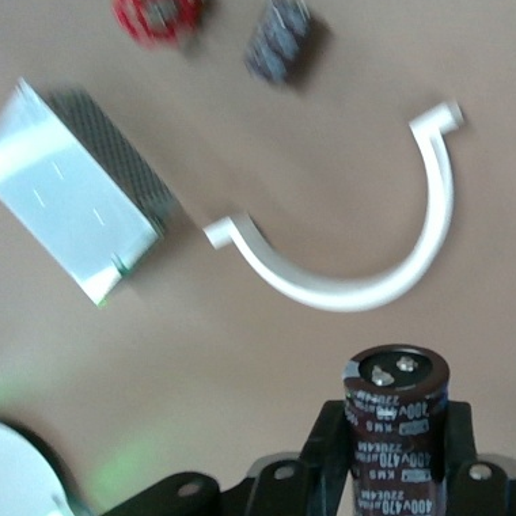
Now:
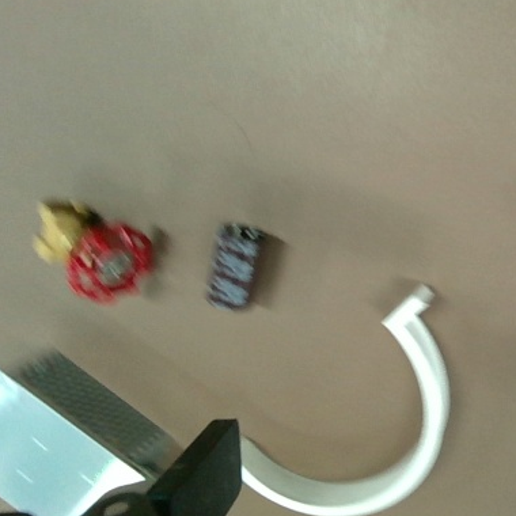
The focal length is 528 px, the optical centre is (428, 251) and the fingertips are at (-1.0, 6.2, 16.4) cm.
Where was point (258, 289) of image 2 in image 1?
[296, 73]
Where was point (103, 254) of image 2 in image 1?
out of view
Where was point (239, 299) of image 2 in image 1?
[278, 71]
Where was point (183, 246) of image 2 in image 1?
[231, 10]
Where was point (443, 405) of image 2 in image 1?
[444, 223]
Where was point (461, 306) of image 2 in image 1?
[483, 134]
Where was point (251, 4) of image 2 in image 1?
out of view
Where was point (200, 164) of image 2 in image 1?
out of view
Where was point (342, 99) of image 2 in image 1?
out of view
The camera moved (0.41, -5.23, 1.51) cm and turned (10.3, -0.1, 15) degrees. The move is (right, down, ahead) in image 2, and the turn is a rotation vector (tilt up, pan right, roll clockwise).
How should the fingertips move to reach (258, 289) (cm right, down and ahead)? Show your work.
In image 1: (296, 73)
Lens distortion: small
Without the rotation = (296, 73) rotated by (-10.3, 0.1, -15) degrees = (274, 211)
Disparity in y = 211 - 289 = -78 px
Pixels from centre = 211 - 251 = -40 px
Depth = (focal length · move down - pixels from centre · move ahead) / disparity = (528 · (-5.23) - (-40) · 1.51) / (-78) = (-2761.44 - (-60.4)) / (-78) = -2701.04 / (-78) = 34.6 cm
Right of the camera = (x - centre x) · depth / focal length = (258 - 428) · 34.6 / 528 = -11.1 cm
Down from the camera = (y - centre y) · depth / focal length = (289 - 251) · 34.6 / 528 = 2.5 cm
Offset = (right, down, depth) - fingertips = (-11.1, 2.5, 34.6) - (-1.0, 6.2, 16.4) = (-10.1, -3.7, 18.2) cm
Is that point where the fingertips would close? no
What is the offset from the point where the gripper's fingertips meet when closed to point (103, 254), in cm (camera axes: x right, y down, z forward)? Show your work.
In image 1: out of view, so can't triangulate
Depth by eye ≈ 30.6 cm
Right of the camera ≈ -19.0 cm
Down from the camera ≈ 0.2 cm
Offset = (right, down, depth) - fingertips = (-19.0, 0.2, 30.6) - (-1.0, 6.2, 16.4) = (-18.0, -6.0, 14.2) cm
Is that point where the fingertips would close? no
